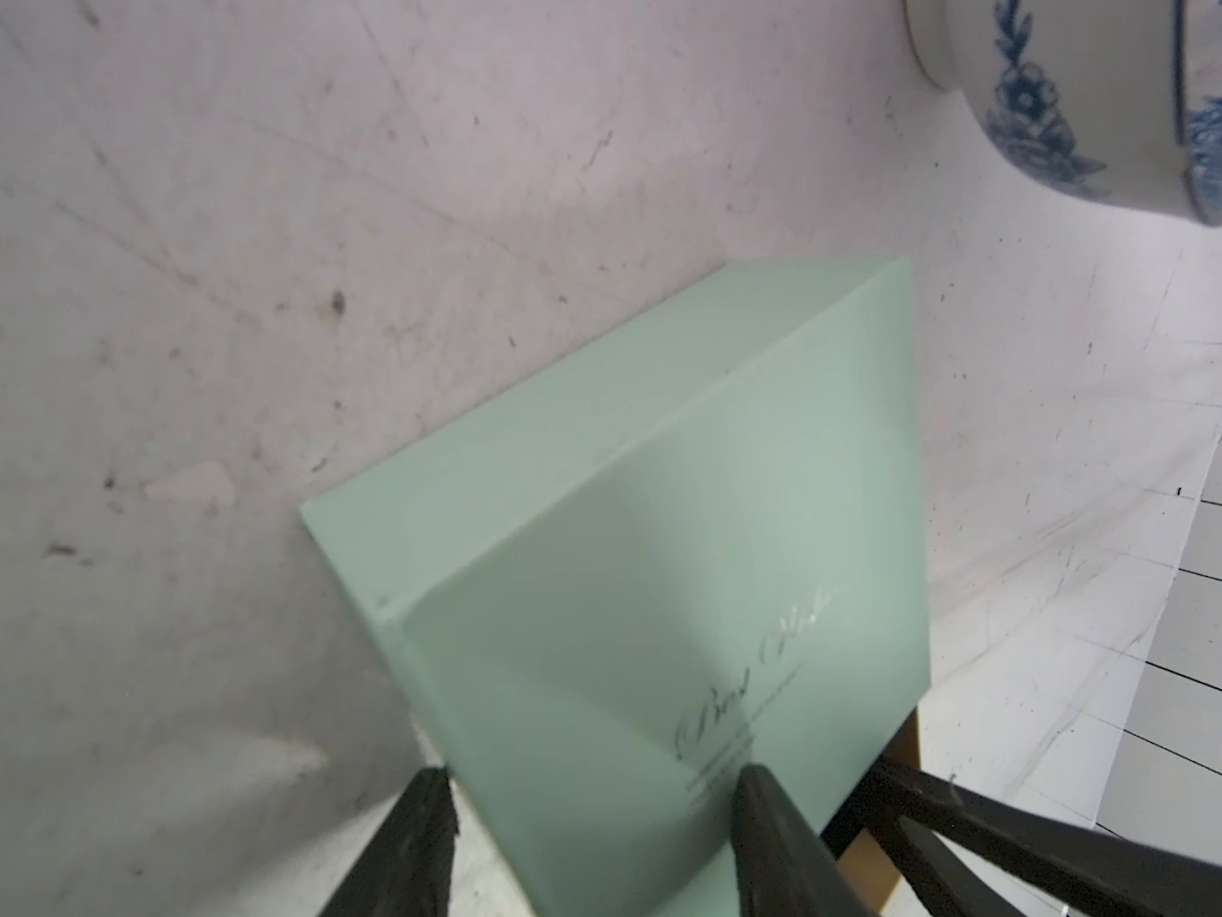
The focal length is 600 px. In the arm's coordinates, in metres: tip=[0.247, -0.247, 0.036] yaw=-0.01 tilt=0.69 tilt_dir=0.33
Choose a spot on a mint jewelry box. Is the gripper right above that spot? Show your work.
Mint jewelry box: pixel (618, 563)
Going straight down, the gripper lands at: (563, 787)
Offset right in the image ≈ -0.004 m
Offset up in the image ≈ 0.043 m
Image right, in the arm's axes = (cos(yaw), sin(yaw)) = (cos(-0.01), sin(-0.01)) = (1.000, -0.010)
Image up, in the arm's axes = (-sin(yaw), cos(yaw)) = (0.010, 1.000)
Move = offset right · image right + offset up · image up = -0.004 · (1.000, -0.010) + 0.043 · (0.010, 1.000) = (-0.004, 0.043) m
Goal = tip + move = (0.247, -0.247) + (-0.004, 0.043) = (0.243, -0.204) m
Length of the move = √((-0.004)² + 0.043²) = 0.043 m
Lined up (within 0.02 m)? 0.043 ≥ 0.02, so no
